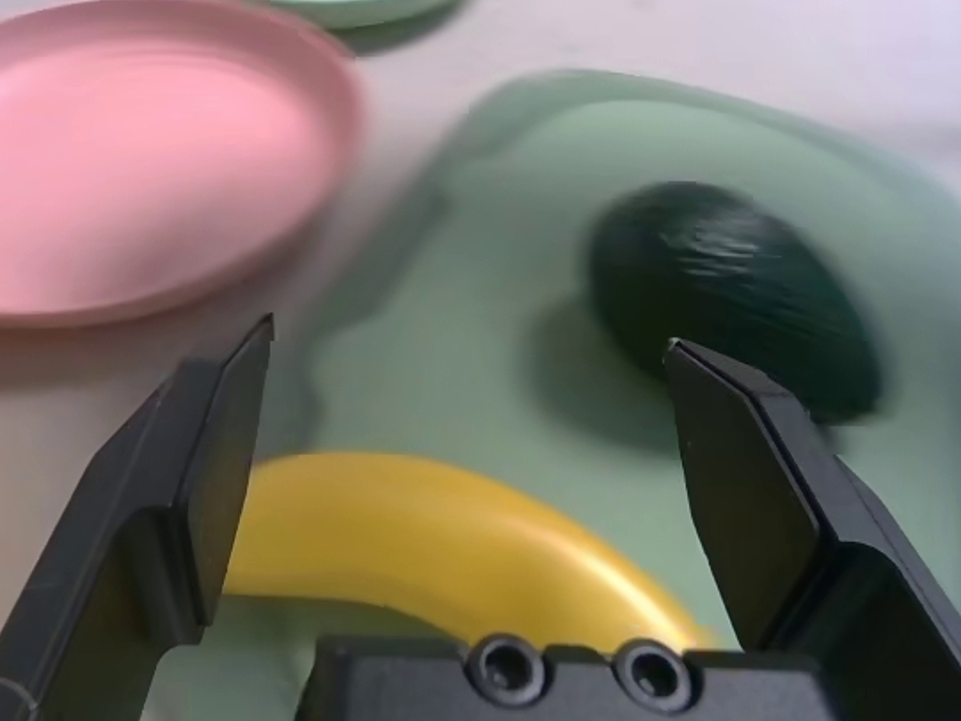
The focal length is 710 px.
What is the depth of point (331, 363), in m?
0.23
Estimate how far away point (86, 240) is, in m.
0.27
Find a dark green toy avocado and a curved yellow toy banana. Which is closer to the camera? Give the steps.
Dark green toy avocado: pixel (690, 263), depth ≈ 20.2 cm
Curved yellow toy banana: pixel (434, 542), depth ≈ 16.0 cm
Compare the depths: 16.0 < 20.2
Answer: curved yellow toy banana
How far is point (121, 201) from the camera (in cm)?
27.9
